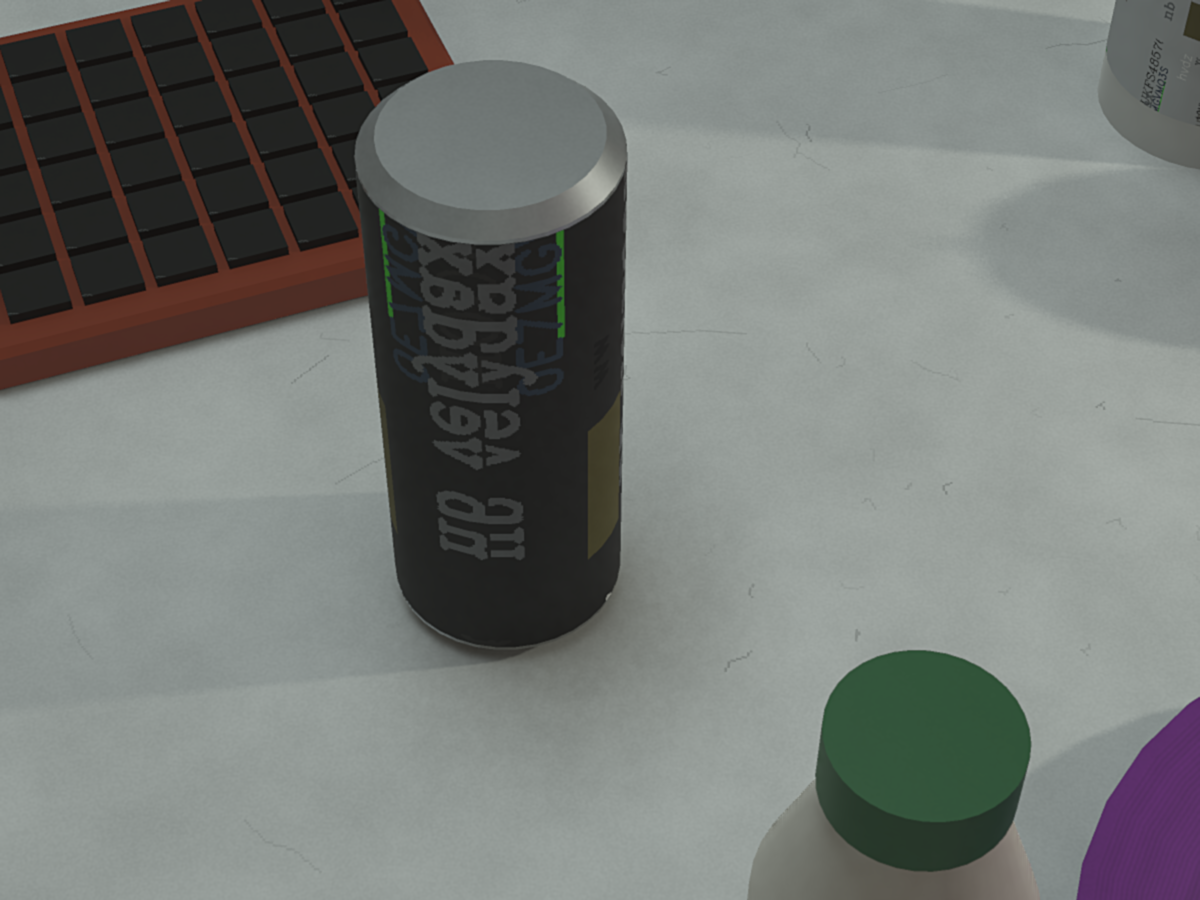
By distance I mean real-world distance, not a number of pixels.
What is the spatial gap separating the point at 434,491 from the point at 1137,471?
185 mm

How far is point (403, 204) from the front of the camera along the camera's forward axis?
1.386 ft

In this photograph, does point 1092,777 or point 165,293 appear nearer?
point 1092,777

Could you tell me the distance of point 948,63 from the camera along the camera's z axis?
66.3 centimetres

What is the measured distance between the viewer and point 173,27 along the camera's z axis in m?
0.646

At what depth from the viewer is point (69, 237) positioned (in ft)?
1.921

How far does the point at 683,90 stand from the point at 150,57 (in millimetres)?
153

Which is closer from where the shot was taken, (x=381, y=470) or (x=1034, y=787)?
(x=1034, y=787)

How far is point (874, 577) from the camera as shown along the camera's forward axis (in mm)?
532

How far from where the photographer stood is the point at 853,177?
62.9cm

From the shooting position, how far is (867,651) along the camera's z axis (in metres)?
0.517

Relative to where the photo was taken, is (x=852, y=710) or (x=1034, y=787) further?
(x=1034, y=787)

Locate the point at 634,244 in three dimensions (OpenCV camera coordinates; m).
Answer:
(0.009, -0.056, 0.610)

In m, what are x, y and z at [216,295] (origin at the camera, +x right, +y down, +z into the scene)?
(-0.098, -0.040, 0.576)

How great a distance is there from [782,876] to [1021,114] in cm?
35.6

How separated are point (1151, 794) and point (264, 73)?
31.9cm

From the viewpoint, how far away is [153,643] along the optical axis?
0.518m

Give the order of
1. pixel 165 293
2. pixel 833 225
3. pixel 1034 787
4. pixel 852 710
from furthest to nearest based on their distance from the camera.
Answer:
1. pixel 833 225
2. pixel 165 293
3. pixel 1034 787
4. pixel 852 710

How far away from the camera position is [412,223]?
1.382 ft

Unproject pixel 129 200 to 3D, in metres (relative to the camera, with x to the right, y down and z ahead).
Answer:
(-0.125, -0.066, 0.595)

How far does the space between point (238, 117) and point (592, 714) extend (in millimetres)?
216

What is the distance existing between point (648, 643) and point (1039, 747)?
91 mm

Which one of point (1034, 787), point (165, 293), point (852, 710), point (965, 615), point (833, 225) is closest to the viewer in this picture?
point (852, 710)
